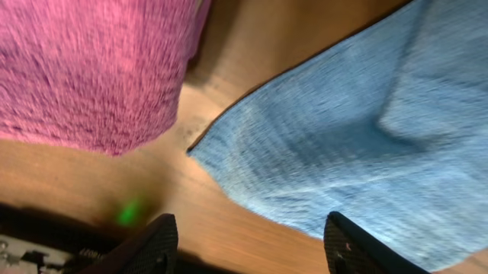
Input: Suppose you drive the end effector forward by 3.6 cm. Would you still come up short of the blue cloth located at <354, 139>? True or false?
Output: true
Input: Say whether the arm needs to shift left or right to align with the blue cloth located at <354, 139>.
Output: right
